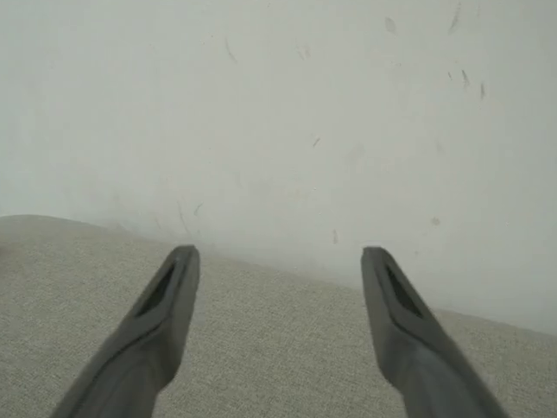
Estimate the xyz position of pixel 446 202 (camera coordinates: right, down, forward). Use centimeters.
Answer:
(19.2, -0.8, 48.6)

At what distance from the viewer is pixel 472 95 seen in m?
0.428

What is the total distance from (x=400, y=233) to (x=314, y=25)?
26.6cm

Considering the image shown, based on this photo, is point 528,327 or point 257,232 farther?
point 257,232

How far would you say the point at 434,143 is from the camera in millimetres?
466

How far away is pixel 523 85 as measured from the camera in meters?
0.404

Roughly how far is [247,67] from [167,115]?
0.158 m

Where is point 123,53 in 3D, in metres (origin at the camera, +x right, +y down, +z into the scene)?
(-0.223, -0.223, 0.609)

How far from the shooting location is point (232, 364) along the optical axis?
0.333 metres

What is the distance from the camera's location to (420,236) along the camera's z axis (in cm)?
51.7

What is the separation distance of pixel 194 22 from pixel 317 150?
22.5cm

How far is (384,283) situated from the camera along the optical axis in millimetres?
93

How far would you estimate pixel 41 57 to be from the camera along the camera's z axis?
68.7cm

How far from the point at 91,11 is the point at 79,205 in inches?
14.03

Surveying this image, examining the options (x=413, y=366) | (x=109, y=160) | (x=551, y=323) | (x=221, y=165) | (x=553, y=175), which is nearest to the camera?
(x=413, y=366)

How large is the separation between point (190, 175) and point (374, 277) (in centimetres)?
57.7

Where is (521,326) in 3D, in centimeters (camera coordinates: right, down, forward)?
(28.7, 13.9, 50.2)

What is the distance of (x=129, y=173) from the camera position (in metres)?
0.705

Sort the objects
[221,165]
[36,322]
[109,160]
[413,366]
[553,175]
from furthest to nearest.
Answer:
[109,160] → [221,165] → [553,175] → [36,322] → [413,366]

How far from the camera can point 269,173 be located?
1.903ft

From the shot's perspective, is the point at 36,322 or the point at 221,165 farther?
the point at 221,165

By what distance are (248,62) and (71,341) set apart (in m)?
0.364

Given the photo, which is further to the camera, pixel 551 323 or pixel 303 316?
pixel 551 323
